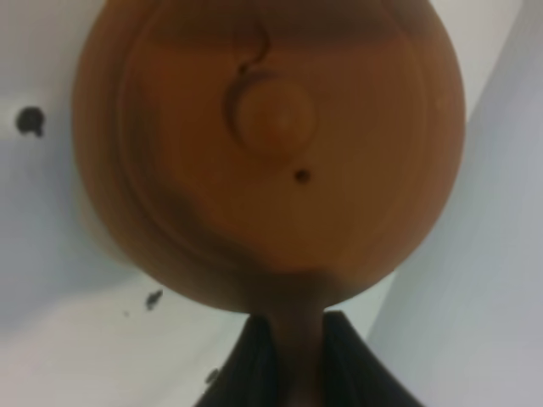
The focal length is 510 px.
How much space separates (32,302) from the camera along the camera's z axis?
201 mm

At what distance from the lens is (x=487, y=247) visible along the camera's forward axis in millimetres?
445

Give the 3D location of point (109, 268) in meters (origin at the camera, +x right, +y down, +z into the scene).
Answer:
(-0.069, 0.026, 0.221)

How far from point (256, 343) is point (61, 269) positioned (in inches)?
5.15

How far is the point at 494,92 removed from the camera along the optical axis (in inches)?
16.42

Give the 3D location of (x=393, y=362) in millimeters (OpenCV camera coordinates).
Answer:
(121, 153, 506)

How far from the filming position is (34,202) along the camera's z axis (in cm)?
18.4

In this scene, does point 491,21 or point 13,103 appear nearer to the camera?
point 13,103

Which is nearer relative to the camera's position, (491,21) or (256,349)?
(256,349)

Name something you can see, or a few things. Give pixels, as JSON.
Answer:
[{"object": "knob", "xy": [273, 114]}]

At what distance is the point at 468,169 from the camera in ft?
1.433

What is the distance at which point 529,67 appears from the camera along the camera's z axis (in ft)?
1.327

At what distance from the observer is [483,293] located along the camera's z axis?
1.492 feet

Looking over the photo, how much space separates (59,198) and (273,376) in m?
0.123

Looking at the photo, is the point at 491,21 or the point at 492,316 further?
the point at 492,316

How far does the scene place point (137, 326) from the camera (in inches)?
9.99

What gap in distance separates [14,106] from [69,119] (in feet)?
0.055

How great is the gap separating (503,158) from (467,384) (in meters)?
0.209
